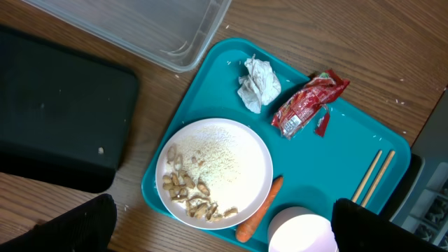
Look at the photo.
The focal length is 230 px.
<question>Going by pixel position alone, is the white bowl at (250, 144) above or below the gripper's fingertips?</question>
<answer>Above</answer>
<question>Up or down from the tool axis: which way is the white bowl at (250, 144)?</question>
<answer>Down</answer>
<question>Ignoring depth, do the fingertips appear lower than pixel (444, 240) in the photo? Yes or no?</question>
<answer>No</answer>
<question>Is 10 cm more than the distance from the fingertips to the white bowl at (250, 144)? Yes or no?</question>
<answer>No</answer>
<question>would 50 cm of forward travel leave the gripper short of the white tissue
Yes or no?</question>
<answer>No</answer>
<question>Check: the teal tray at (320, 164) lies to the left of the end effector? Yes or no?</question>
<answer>No</answer>
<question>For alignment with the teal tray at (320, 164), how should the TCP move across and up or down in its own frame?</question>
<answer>17.0 cm to the right / 16.4 cm down</answer>
